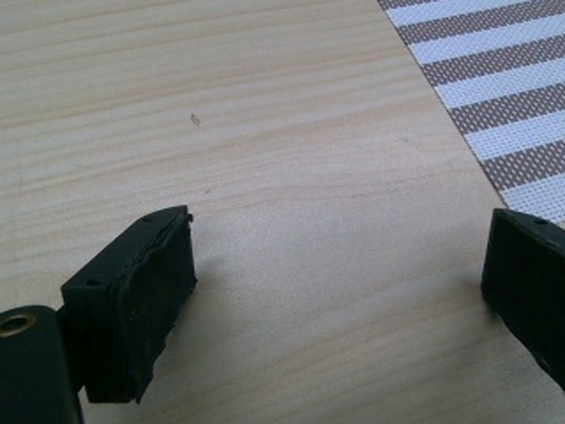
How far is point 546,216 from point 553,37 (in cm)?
8.5

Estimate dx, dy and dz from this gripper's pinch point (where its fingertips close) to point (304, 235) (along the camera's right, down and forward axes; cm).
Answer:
(-1.1, -0.1, -0.3)

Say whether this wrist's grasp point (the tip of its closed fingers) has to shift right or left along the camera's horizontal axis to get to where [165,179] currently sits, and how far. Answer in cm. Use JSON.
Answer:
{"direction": "left", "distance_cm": 5.3}

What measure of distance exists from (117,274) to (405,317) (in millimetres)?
69

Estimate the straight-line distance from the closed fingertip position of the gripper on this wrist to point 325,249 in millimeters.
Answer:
8

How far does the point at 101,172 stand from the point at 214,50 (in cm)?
6.3

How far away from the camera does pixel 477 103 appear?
0.426ft

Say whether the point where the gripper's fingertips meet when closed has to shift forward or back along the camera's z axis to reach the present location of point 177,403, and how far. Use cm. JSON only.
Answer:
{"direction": "back", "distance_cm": 2.1}

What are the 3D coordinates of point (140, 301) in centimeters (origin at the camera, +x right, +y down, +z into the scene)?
(-2.5, 1.6, 6.9)

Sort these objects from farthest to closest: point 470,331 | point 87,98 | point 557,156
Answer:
point 87,98 > point 557,156 > point 470,331

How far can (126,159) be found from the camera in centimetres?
12.6

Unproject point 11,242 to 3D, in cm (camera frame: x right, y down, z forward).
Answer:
(-7.7, 0.9, 11.4)

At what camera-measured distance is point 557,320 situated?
0.064 metres

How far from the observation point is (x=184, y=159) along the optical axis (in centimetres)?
12.5

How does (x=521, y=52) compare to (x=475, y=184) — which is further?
(x=521, y=52)

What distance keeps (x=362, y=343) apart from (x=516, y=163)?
7.6 cm

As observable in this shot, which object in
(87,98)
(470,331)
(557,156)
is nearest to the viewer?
(470,331)

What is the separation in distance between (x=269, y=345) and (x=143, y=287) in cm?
3.9

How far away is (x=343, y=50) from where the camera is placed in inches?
5.74

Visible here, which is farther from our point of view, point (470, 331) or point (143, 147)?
point (143, 147)

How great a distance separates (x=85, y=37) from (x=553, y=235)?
0.172m

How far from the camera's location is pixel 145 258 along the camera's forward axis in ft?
0.236

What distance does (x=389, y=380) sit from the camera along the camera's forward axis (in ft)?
0.297

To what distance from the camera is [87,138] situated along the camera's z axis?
13.1cm

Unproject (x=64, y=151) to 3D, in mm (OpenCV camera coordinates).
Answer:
(-71, -20, 129)

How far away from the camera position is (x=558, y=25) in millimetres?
148

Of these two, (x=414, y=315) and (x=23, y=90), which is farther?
(x=23, y=90)
